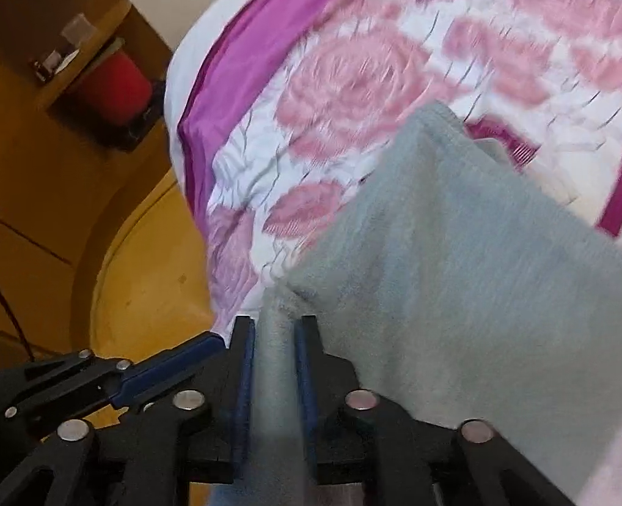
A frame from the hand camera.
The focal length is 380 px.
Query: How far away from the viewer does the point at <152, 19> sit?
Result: 1067 mm
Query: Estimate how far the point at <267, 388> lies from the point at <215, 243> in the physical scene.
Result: 192 mm
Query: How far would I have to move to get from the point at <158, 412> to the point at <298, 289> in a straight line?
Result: 83 mm
